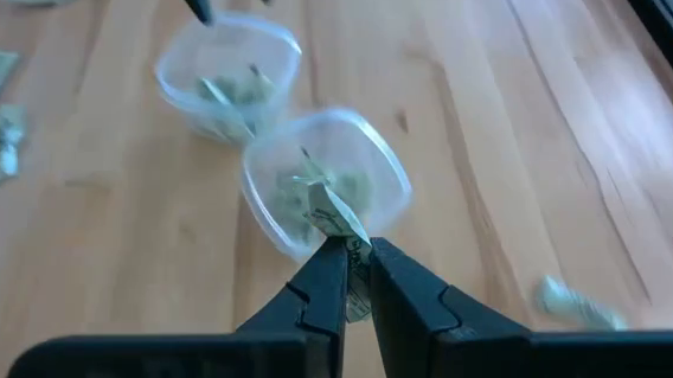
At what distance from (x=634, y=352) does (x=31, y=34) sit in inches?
17.08

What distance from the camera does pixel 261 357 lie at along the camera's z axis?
3.4 cm

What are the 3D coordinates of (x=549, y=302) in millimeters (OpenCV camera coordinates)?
(135, 72, 245)

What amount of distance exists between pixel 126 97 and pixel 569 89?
37.9 cm

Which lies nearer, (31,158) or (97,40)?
(31,158)

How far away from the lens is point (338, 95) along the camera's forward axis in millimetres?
322

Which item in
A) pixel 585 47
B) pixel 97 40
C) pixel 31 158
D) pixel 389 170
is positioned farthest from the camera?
pixel 585 47

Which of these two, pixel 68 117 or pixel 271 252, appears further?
pixel 68 117

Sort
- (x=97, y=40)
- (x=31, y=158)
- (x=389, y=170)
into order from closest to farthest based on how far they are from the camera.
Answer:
(x=389, y=170) < (x=31, y=158) < (x=97, y=40)

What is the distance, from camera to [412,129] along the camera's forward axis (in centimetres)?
31.2

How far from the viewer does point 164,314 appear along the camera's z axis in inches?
8.92

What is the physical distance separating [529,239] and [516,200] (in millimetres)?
31

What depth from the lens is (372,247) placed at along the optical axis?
0.333 feet

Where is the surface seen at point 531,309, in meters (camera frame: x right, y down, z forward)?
(0.125, 0.078, 0.248)

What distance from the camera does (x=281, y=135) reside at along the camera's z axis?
0.764 ft

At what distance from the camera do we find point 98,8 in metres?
0.346

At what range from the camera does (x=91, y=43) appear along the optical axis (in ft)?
1.069

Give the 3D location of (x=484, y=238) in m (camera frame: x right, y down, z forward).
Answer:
(0.102, 0.035, 0.270)

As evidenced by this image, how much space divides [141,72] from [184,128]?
2.79 inches

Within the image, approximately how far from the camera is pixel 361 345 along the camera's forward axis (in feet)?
0.751

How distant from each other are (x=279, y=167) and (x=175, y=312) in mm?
107

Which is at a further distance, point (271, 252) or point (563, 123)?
point (563, 123)

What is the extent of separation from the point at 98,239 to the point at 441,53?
0.316m
